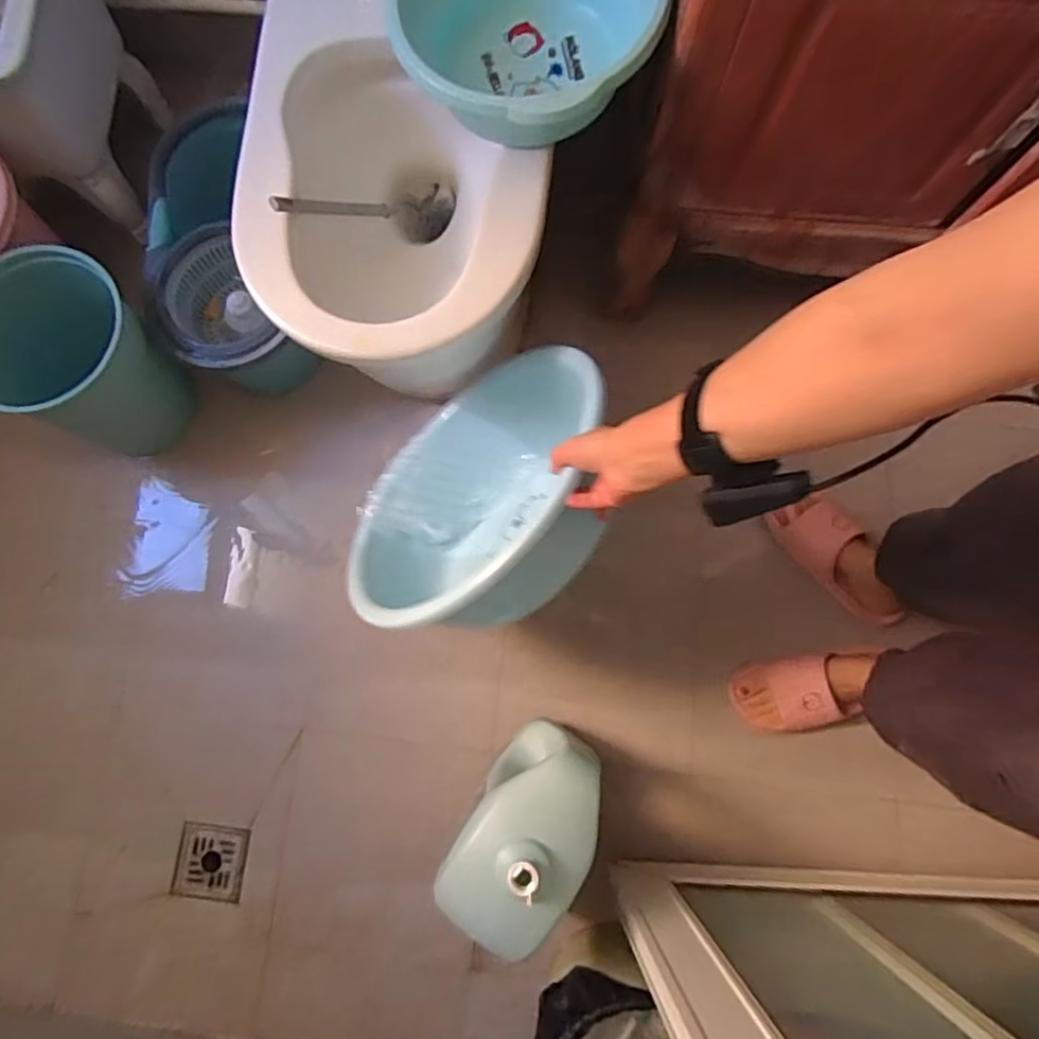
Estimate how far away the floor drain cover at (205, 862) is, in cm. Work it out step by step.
Opposite edges: (216, 824), (204, 899)
Actual size ≈ 11.5 cm
Size in pixels = √((216 − 204)² + (899 − 824)²) = 76 px
Focal length ≈ 630 px
Distance from the camera = focal length × actual size ÷ size in pixels = 630 × 11.5 ÷ 76 = 95.3 cm
